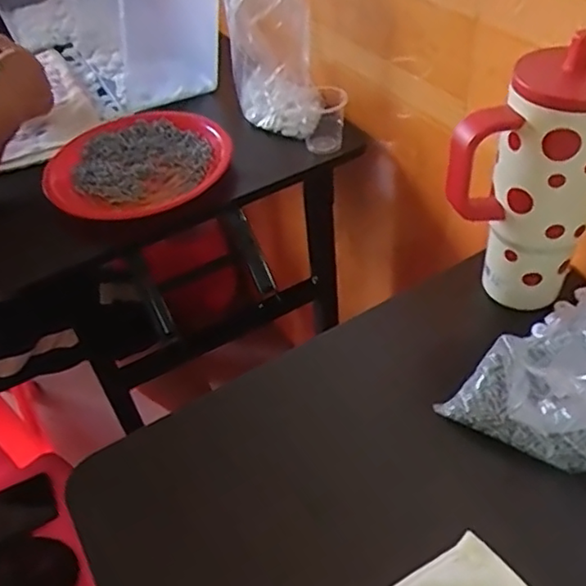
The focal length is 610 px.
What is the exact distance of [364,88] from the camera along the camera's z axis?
2.750ft

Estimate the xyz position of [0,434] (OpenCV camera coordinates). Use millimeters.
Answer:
(-488, 237, 1021)

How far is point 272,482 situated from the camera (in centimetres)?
54.5

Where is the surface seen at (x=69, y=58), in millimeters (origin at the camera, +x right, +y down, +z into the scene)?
(-426, -446, 1163)

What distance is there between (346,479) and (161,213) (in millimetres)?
370

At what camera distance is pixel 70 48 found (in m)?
1.169

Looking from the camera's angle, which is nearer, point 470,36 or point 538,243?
point 538,243

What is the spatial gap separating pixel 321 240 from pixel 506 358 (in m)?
0.471

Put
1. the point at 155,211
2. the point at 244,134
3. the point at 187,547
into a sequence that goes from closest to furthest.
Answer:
the point at 187,547, the point at 155,211, the point at 244,134

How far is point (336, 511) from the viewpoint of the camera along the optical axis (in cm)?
55.7

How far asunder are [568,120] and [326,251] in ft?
1.695

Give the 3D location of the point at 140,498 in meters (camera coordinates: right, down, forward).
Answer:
(-0.129, 0.174, 0.519)

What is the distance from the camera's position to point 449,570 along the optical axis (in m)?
0.401

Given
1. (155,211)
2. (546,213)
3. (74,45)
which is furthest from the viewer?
(74,45)

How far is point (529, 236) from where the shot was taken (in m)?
0.501

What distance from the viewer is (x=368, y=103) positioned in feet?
2.727

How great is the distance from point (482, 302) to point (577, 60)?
23.1cm

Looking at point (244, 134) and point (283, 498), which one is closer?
point (283, 498)

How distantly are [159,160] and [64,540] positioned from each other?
1.935ft

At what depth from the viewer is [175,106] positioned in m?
0.946

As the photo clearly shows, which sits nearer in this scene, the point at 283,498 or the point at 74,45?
the point at 283,498

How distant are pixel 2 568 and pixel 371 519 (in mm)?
650

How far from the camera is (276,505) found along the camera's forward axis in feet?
1.805
